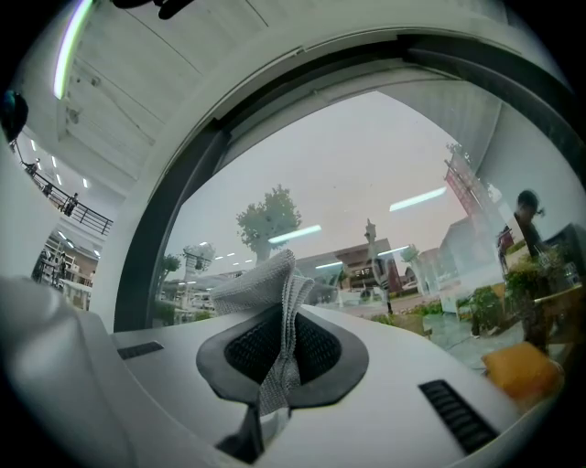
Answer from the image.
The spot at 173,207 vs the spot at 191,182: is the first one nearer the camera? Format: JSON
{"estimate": true}
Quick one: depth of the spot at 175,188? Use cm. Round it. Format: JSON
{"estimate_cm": 57}
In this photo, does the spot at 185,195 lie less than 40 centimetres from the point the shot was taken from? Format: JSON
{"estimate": false}
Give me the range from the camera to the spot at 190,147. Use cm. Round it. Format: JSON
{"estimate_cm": 70}
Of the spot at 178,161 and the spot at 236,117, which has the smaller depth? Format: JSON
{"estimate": "spot at 178,161"}
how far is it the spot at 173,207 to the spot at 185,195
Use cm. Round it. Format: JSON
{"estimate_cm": 10}
